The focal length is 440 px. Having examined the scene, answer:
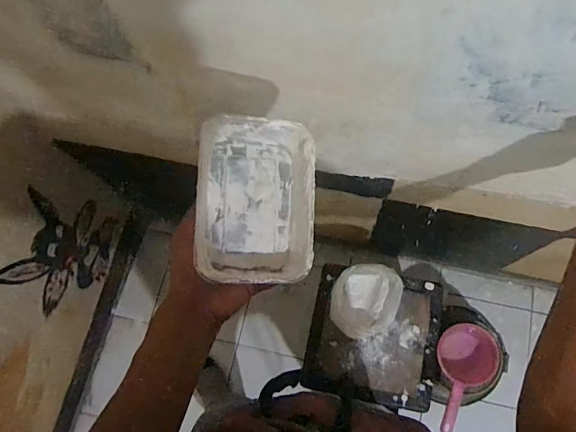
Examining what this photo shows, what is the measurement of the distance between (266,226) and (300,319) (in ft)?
3.202

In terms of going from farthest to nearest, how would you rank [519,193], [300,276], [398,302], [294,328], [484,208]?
[294,328], [398,302], [484,208], [519,193], [300,276]

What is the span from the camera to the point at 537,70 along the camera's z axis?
47.8cm

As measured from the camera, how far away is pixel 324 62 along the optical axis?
0.554m

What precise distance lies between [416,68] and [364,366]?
67.9 centimetres

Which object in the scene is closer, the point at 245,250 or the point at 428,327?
the point at 245,250

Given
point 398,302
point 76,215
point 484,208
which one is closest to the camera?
point 484,208

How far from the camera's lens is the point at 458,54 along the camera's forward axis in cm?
48.3

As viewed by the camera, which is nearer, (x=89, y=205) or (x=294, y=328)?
(x=89, y=205)

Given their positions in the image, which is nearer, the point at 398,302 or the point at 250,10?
the point at 250,10

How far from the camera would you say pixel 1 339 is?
3.354ft

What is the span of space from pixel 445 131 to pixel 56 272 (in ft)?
3.285

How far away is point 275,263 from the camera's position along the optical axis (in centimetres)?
49.1

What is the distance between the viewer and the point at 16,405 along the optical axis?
108.3 cm

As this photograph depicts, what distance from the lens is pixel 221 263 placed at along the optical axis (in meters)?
0.480

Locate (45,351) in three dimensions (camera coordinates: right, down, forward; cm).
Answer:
(-60.0, 33.9, 115.6)

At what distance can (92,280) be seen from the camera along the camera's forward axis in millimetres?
1317

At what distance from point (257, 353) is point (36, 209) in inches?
29.16

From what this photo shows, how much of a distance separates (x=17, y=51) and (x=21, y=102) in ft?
0.453

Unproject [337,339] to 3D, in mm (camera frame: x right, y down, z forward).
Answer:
(113, 278, 988)

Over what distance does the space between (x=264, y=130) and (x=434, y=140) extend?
0.321 metres

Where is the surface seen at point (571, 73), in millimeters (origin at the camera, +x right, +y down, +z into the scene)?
(314, -158, 468)

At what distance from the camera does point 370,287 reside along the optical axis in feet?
3.321
